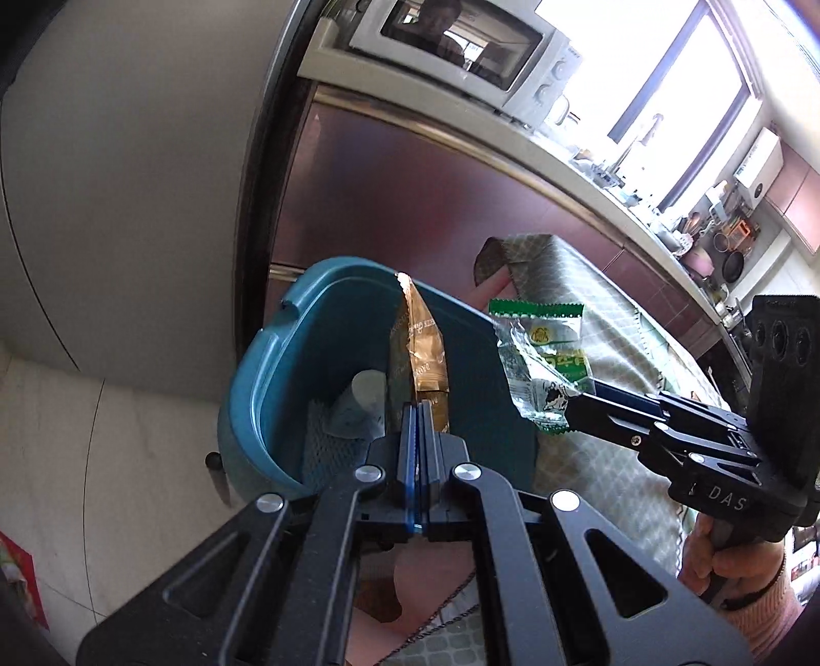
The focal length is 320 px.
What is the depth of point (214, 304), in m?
0.44
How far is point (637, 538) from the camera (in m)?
0.13
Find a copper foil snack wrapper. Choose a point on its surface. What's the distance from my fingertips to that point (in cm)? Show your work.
Where the fingertips would meet: pixel (413, 413), depth ≈ 13.1 cm
Copper foil snack wrapper: pixel (416, 373), depth ≈ 12.6 cm
Forward = object depth - fingertip depth = 12.6 - 13.1 = -0.5 cm
Right of the fingertips ≈ 0.1 cm
Down from the fingertips ≈ -1.8 cm
Total distance = √(forward² + right² + down²) = √((-0.5)² + 0.1² + (-1.8)²) = 1.9 cm
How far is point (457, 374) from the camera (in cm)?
30.6
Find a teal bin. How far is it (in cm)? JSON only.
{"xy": [328, 331], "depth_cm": 27.6}
